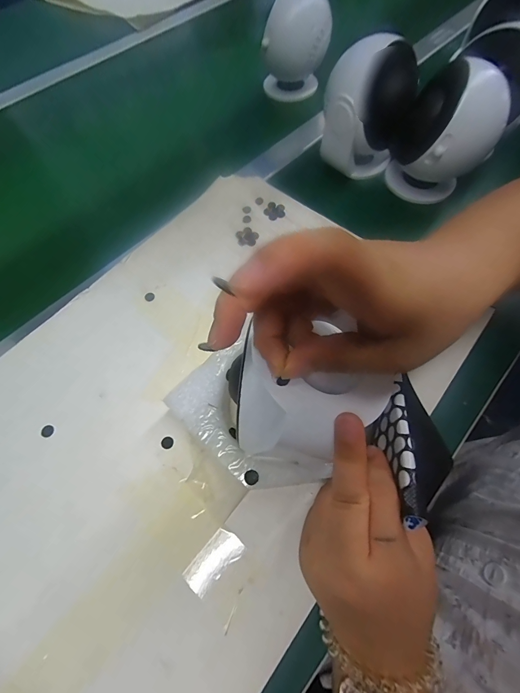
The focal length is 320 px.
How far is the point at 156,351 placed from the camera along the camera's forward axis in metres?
0.319

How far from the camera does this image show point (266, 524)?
0.808ft

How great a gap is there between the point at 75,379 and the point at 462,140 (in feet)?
1.475

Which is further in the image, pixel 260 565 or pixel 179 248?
pixel 179 248

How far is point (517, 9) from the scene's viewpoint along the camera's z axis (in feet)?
1.371

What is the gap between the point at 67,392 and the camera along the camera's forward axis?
0.300 meters

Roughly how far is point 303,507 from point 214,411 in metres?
0.103

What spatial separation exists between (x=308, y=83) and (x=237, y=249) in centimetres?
37.9

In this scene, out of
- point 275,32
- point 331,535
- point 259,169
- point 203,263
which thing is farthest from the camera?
point 259,169

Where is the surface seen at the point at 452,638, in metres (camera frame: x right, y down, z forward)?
(0.119, 0.181, 0.198)

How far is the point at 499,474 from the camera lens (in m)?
0.234

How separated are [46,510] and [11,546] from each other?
31mm

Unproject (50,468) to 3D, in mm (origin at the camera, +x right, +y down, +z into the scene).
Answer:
(-179, 104, 273)

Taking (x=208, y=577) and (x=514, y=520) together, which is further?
(x=208, y=577)

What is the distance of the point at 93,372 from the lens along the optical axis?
31.0 cm

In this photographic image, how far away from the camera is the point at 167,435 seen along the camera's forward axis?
280mm

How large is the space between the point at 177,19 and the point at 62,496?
937mm

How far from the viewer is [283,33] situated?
0.438 metres

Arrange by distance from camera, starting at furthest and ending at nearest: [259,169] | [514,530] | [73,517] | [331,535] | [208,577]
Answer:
1. [259,169]
2. [73,517]
3. [208,577]
4. [514,530]
5. [331,535]

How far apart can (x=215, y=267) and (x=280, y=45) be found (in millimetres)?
353

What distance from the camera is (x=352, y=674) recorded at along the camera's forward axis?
17.6cm

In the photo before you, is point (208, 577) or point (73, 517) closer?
point (208, 577)

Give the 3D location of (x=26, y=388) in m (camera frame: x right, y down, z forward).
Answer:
(-0.218, 0.039, 0.298)
